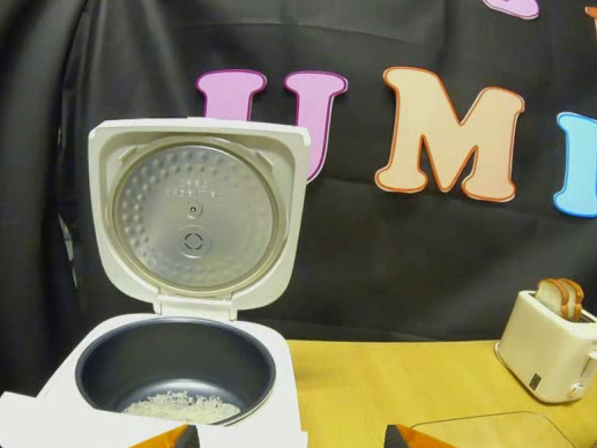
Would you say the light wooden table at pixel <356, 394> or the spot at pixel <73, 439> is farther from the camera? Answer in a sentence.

My answer is the light wooden table at pixel <356, 394>.

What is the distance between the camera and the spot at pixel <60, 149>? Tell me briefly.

About 25.4 inches.

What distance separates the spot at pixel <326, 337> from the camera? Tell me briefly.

Approximately 33.7 inches.

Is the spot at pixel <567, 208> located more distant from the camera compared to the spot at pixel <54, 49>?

yes

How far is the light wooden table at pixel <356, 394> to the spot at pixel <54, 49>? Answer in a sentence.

My estimate is 37.7 inches.

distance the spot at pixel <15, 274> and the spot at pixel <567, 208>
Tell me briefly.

Around 50.0 inches, point to point.

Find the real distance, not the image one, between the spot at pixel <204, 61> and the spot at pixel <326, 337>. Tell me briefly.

Somewhere around 31.2 inches.

